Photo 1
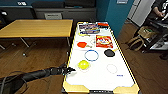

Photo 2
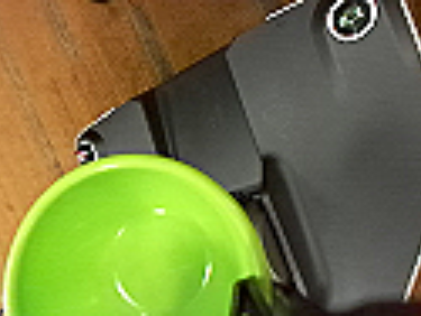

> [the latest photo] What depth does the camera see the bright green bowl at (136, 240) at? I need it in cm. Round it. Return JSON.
{"estimate_cm": 16}
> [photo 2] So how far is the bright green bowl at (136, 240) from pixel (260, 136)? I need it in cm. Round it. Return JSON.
{"estimate_cm": 32}
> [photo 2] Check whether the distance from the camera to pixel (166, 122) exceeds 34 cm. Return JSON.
{"estimate": true}
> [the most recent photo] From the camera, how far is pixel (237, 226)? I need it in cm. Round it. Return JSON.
{"estimate_cm": 13}
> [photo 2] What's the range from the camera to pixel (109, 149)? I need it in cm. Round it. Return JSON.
{"estimate_cm": 63}
